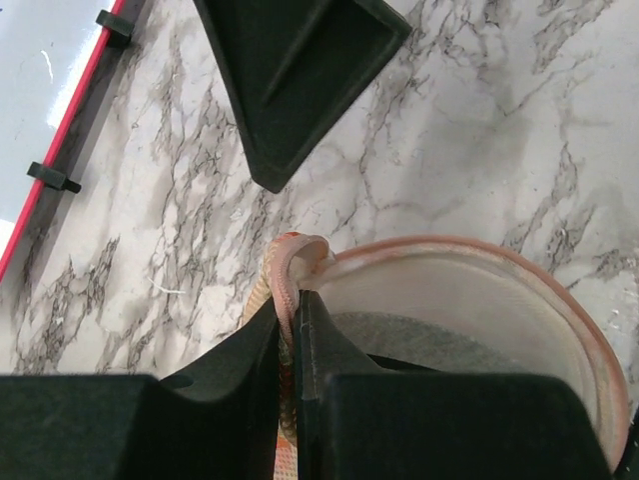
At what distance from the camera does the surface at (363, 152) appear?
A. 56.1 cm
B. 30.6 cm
B. 30.6 cm
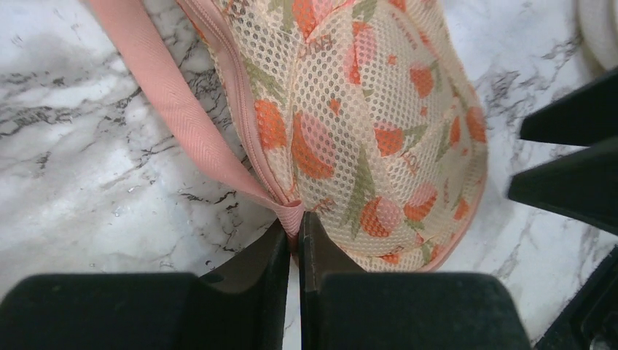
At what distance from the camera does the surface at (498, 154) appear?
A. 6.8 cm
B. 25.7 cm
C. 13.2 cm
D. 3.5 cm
B. 25.7 cm
